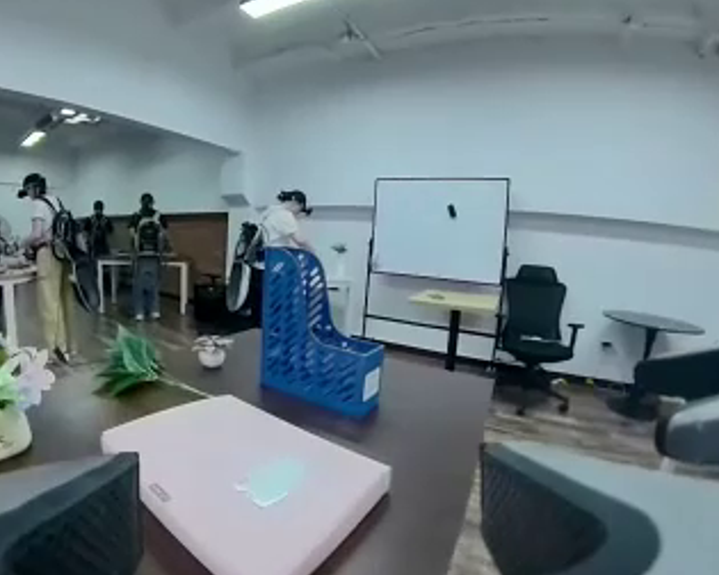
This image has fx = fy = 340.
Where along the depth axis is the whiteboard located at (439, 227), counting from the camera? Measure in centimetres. 293.5 centimetres.
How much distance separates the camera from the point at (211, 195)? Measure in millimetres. 4079 millimetres.
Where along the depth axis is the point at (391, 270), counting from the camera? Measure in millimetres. 3140 millimetres.
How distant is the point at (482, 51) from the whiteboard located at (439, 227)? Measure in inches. 66.3 inches.
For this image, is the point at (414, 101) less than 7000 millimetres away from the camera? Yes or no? Yes.
